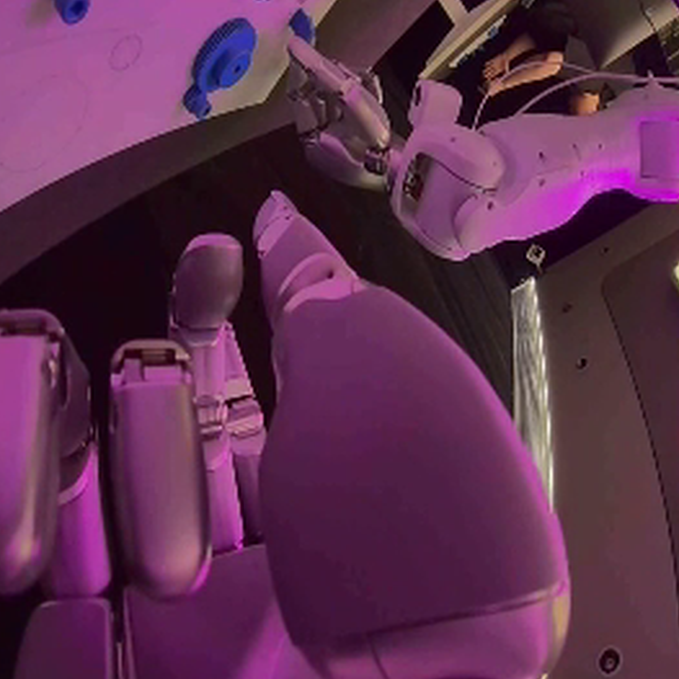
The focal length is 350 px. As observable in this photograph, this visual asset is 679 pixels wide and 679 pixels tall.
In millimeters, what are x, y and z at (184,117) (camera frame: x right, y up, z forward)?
(-140, 166, 276)

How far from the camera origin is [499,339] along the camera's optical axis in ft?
6.92

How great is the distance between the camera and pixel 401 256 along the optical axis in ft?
4.84

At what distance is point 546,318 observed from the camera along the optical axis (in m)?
2.21

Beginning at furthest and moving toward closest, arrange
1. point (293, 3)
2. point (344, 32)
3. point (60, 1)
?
1. point (344, 32)
2. point (293, 3)
3. point (60, 1)

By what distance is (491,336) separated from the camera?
202.2 cm

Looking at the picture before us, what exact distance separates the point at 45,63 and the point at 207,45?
13.1 cm

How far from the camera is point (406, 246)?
1523 millimetres

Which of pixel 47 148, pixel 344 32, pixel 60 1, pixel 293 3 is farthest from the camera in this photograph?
pixel 344 32

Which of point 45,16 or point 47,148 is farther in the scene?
point 47,148

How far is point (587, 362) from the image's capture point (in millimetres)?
1701

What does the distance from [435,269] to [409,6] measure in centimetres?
127.2

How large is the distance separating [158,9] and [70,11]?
0.09 metres

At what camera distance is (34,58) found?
4.06 inches

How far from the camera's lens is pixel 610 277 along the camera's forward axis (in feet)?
6.58

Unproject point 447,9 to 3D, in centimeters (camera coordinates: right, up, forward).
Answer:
(53.7, 122.3, 131.5)

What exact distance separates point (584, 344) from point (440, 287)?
999 mm

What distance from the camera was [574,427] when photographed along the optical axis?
4.927ft

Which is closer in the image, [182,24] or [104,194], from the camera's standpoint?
[182,24]

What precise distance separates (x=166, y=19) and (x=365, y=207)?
1246mm

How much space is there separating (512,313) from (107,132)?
9.066 feet

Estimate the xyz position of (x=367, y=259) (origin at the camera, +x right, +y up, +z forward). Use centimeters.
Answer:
(10.5, 23.4, 126.2)

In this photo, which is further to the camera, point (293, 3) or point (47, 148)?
point (293, 3)
